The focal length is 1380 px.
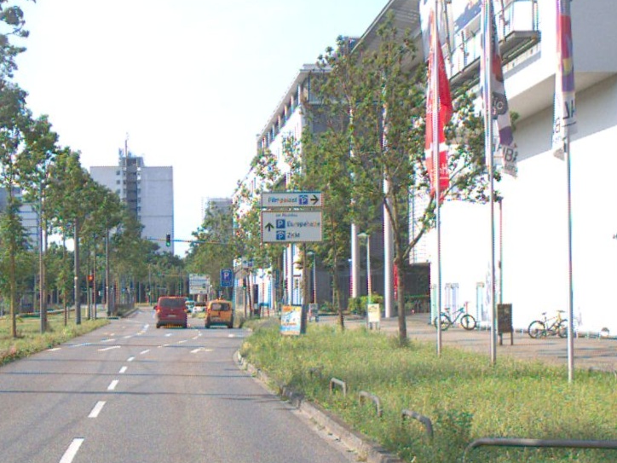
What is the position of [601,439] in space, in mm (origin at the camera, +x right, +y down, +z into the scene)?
(2790, 1900, 13332)

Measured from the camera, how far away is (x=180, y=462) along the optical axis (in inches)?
527

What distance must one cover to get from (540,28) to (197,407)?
29.9m

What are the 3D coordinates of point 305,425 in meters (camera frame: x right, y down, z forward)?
(-0.05, 2.42, 17.88)

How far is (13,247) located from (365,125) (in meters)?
17.0

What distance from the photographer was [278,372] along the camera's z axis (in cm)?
2716

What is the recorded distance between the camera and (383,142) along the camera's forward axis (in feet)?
122

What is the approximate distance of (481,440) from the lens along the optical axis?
13949 mm

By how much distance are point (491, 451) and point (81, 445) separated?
15.1ft

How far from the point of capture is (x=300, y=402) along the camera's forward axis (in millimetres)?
20806

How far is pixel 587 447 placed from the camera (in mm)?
11104

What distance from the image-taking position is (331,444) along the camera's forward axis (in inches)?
612

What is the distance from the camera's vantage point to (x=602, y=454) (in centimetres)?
1226

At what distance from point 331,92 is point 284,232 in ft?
29.2

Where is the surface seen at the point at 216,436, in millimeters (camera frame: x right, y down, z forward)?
(-1099, 2323, 16189)

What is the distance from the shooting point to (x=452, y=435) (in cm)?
1357
